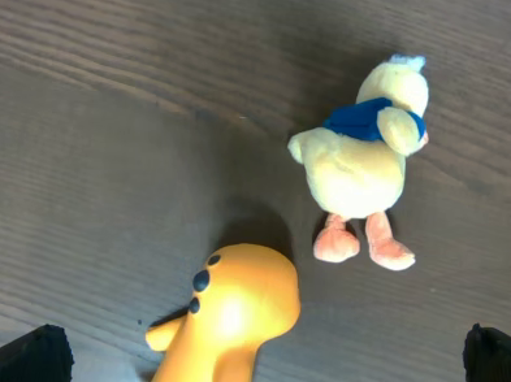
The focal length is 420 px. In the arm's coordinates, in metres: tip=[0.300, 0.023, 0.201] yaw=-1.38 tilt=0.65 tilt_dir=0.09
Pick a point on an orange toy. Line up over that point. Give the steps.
Orange toy: at (243, 309)
Going straight down, the gripper lands at: (240, 307)
Error right in the picture ≈ 0.002 m
Error up in the picture ≈ 0.000 m
Picture right, in the arm's axes = (cos(yaw), sin(yaw)) = (cos(-1.38), sin(-1.38)) = (0.190, -0.982)
Picture up, in the arm's axes = (-sin(yaw), cos(yaw)) = (0.982, 0.190)
Move = error right · picture right + error up · picture up = 0.002 · (0.190, -0.982) + 0.000 · (0.982, 0.190) = (0.000, -0.002) m
Target = tip + move = (0.300, 0.023) + (0.000, -0.002) = (0.300, 0.021) m
Distance to move = √(0.000² + (-0.002)²) = 0.002 m
Lined up before moving (within 0.02 m)? 0.002 < 0.02, so yes
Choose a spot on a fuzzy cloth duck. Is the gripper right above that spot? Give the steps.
Fuzzy cloth duck: at (351, 152)
Going straight down, the gripper lands at: (240, 307)
Error right in the picture ≈ 0.066 m
Error up in the picture ≈ 0.094 m
Picture right, in the arm's axes = (cos(yaw), sin(yaw)) = (cos(-1.38), sin(-1.38)) = (0.190, -0.982)
Picture up, in the arm's axes = (-sin(yaw), cos(yaw)) = (0.982, 0.190)
Move = error right · picture right + error up · picture up = 0.066 · (0.190, -0.982) + 0.094 · (0.982, 0.190) = (0.105, -0.047) m
Target = tip + move = (0.300, 0.023) + (0.105, -0.047) = (0.405, -0.024) m
Distance to move = √(0.105² + (-0.047)²) = 0.115 m
Lined up (within 0.02 m)? 0.115 ≥ 0.02, so no
